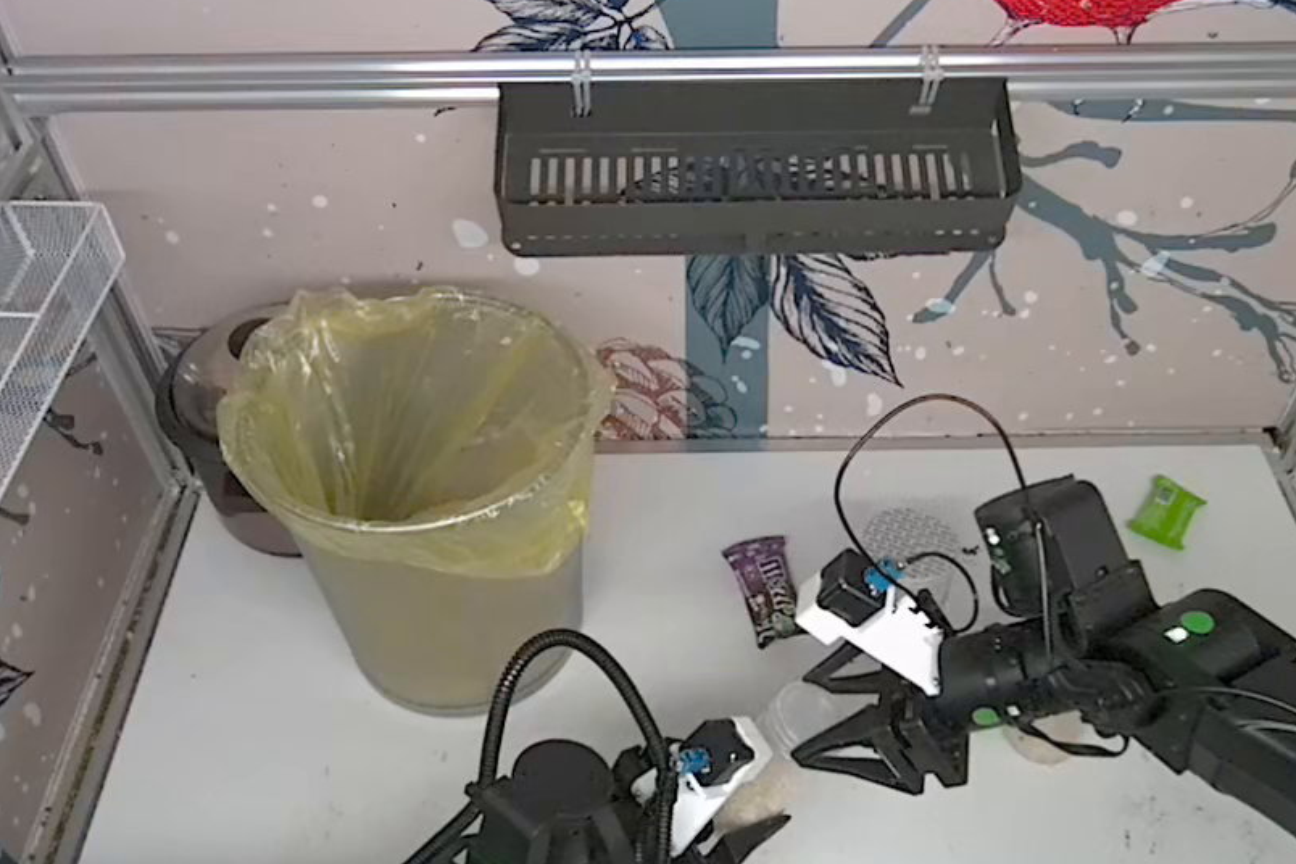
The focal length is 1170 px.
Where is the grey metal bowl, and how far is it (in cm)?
(197, 361), 109.7 cm
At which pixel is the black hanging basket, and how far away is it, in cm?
(605, 170), 108.7 cm
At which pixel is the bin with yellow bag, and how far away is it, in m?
(426, 460), 1.051 m
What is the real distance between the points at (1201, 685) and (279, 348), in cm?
70.3
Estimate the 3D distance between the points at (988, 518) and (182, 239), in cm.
82.2
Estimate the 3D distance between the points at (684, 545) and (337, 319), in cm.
38.5
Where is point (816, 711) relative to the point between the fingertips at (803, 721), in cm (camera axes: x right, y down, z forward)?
1.1, -0.3, 2.2
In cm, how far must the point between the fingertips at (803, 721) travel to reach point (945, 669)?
11.3
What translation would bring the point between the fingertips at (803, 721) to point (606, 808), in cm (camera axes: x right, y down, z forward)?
-12.0, 3.3, -10.2
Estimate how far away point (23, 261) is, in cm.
94.5
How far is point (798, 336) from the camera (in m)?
1.20
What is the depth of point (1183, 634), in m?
0.57
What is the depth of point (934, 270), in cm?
112.8
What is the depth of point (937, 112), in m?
0.95
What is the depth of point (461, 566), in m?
0.84
